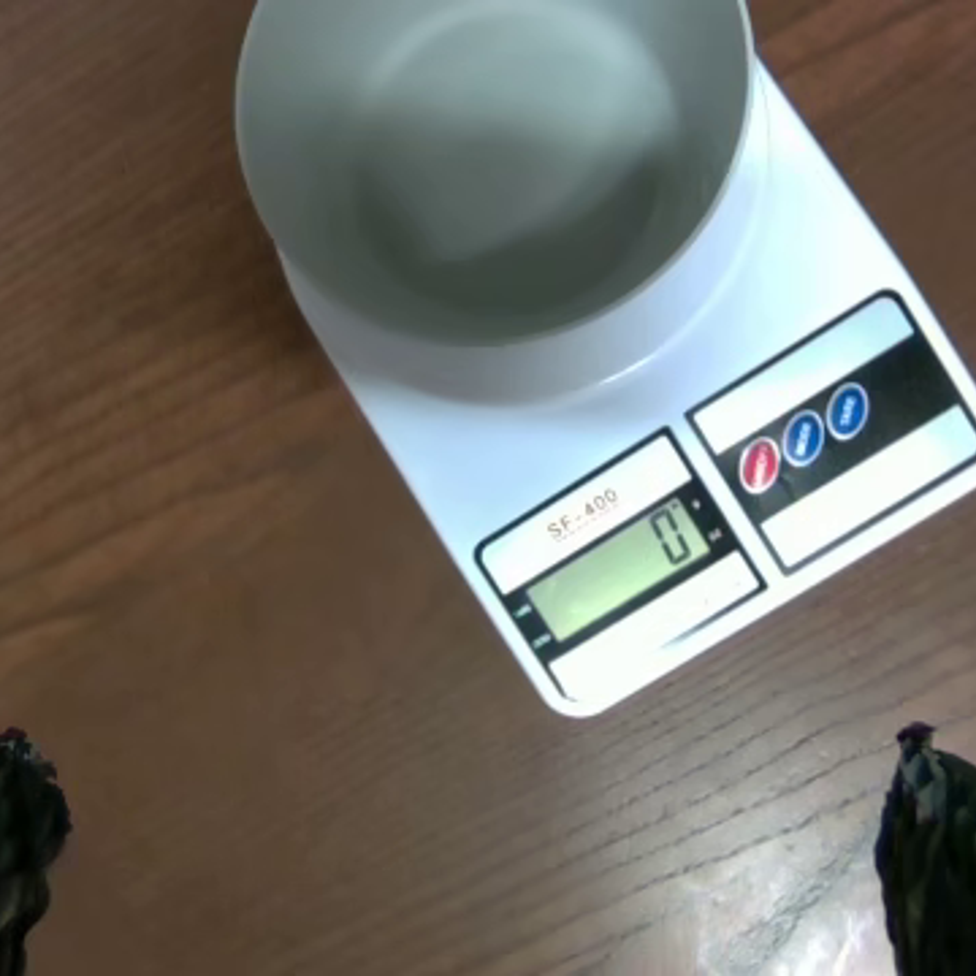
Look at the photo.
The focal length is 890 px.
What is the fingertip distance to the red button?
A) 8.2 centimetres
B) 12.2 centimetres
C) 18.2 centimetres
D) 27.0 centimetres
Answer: C
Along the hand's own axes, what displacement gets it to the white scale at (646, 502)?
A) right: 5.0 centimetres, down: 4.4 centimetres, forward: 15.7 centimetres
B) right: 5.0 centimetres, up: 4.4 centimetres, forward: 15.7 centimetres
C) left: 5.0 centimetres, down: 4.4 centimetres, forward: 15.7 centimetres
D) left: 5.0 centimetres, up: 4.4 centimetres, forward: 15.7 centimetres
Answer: A
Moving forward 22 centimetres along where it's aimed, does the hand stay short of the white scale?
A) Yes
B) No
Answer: B
